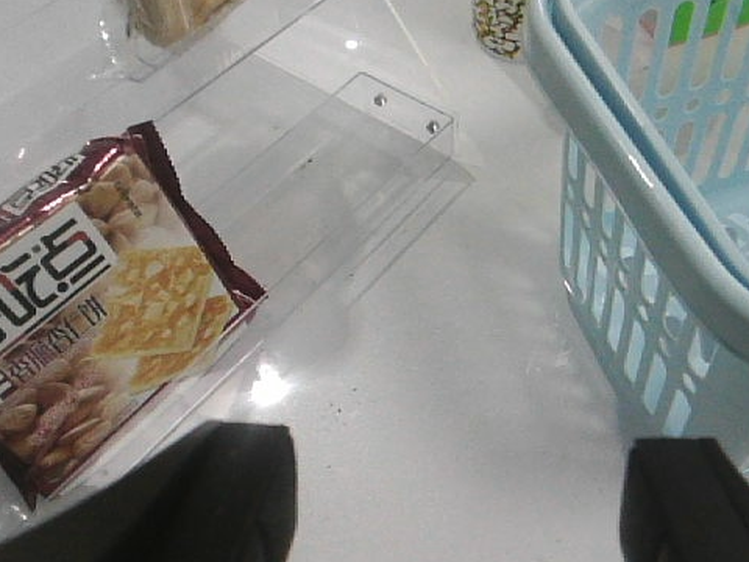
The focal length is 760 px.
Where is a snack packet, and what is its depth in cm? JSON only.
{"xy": [105, 289], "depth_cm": 34.1}
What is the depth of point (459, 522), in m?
0.374
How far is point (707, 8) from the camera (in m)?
0.364
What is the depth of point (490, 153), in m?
0.518
